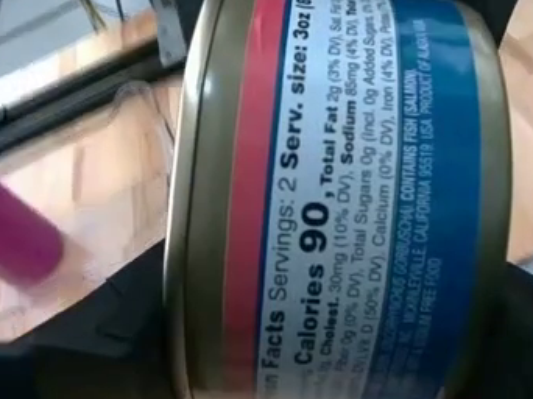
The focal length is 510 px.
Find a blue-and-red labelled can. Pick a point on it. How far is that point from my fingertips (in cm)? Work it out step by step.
Where the fingertips would meet: at (308, 236), depth ≈ 11.0 cm
Blue-and-red labelled can: at (338, 229), depth ≈ 6.4 cm
Ahead = object depth - fingertip depth = 6.4 - 11.0 = -4.6 cm
Right of the fingertips ≈ 0.0 cm
Down from the fingertips ≈ -0.9 cm
Distance = √(ahead² + right² + down²) = √((-4.6)² + 0.0² + (-0.9)²) = 4.7 cm
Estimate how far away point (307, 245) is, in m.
0.064
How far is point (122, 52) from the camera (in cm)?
67.8
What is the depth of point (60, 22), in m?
2.826
